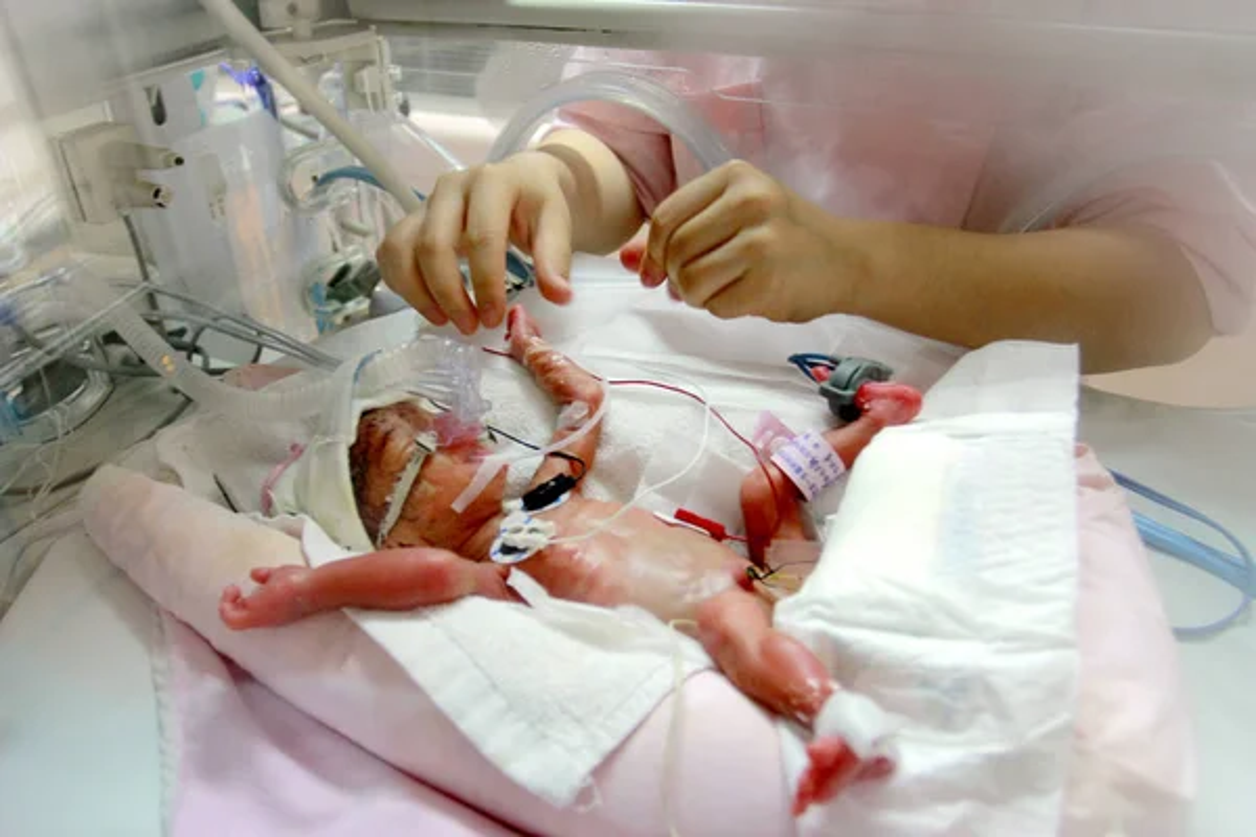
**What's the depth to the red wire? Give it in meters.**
Approx. 0.536 m.

